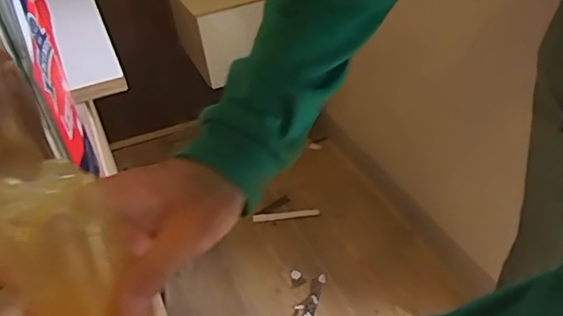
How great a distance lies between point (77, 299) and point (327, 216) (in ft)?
3.611

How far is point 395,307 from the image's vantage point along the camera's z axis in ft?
3.685

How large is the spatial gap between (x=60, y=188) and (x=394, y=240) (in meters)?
1.147

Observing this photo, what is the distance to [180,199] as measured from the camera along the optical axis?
300 mm

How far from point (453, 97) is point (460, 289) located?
42.5 centimetres

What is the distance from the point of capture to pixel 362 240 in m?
1.302

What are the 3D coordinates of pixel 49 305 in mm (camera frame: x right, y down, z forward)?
(-107, 68, 239)

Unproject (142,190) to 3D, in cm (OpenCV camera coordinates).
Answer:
(-7.6, 1.8, 28.9)

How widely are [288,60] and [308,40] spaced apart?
2.1cm

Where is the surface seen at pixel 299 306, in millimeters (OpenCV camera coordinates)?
(42, 340, 1178)

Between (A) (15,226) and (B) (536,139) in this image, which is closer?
(A) (15,226)

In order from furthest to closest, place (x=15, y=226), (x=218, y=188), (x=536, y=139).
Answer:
(x=536, y=139)
(x=218, y=188)
(x=15, y=226)

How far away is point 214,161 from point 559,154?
1.157 feet

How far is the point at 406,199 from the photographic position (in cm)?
135.2

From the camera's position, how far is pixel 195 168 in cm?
32.5

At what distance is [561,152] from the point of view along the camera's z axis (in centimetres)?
49.7

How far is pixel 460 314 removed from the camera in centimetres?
23.9

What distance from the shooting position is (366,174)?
4.472ft

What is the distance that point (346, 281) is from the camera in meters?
1.234

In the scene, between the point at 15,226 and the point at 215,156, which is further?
the point at 215,156

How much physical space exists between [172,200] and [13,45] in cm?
16.3

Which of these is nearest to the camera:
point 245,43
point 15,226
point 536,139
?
point 15,226
